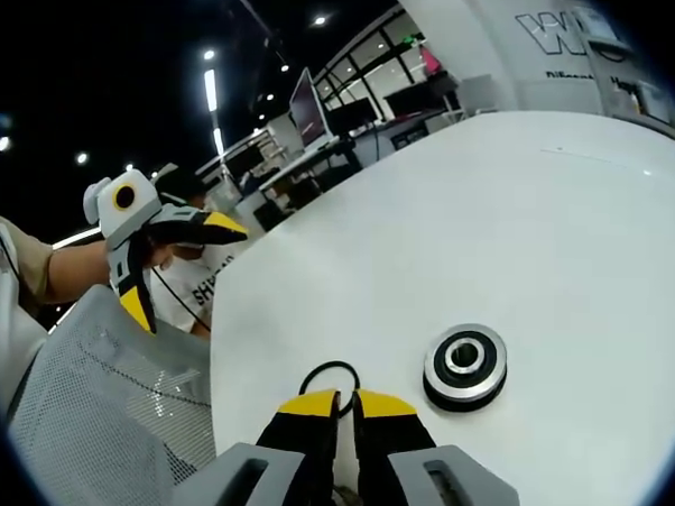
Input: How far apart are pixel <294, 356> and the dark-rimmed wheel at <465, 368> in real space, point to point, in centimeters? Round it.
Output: 13 cm
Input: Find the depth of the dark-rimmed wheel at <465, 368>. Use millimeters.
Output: 84 mm
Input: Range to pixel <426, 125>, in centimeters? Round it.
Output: 191 cm
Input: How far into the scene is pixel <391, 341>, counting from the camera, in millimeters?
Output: 143 mm
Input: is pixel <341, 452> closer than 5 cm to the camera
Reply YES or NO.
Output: NO
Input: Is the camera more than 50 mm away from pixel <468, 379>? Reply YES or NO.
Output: YES
